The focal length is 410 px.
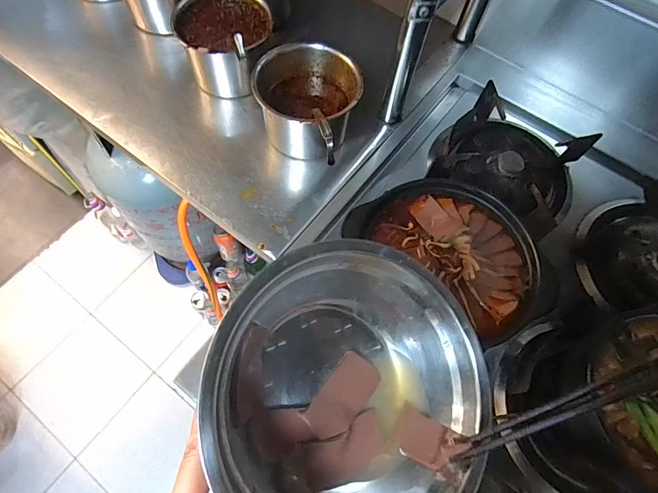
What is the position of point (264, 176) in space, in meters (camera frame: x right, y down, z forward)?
(-0.100, -0.109, 0.624)

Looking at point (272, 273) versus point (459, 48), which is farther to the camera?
point (459, 48)

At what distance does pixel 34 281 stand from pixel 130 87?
0.962 m

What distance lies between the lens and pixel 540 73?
2.355ft

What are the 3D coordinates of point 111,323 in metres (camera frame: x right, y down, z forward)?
(-0.684, 0.242, 1.251)

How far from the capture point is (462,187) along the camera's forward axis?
497 mm

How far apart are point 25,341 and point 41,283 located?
7.48 inches

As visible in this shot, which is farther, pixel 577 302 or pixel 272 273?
pixel 577 302

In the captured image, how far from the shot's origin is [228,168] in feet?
2.055

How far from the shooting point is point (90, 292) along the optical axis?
52.47 inches

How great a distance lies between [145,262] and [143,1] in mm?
892

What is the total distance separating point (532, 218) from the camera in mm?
566

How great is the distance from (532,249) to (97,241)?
4.424 feet

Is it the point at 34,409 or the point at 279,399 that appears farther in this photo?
the point at 34,409

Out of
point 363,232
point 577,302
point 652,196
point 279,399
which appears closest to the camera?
point 279,399

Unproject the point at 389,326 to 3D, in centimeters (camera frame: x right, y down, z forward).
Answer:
(4.8, 6.4, 32.3)

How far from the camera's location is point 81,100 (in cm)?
65.7

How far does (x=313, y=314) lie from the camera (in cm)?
31.2

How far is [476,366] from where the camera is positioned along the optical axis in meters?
0.292

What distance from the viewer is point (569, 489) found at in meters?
0.475

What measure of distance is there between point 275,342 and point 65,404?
3.919 feet

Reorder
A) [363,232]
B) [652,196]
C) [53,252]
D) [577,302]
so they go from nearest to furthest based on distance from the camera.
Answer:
[363,232], [577,302], [652,196], [53,252]

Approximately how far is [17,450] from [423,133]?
52.55 inches
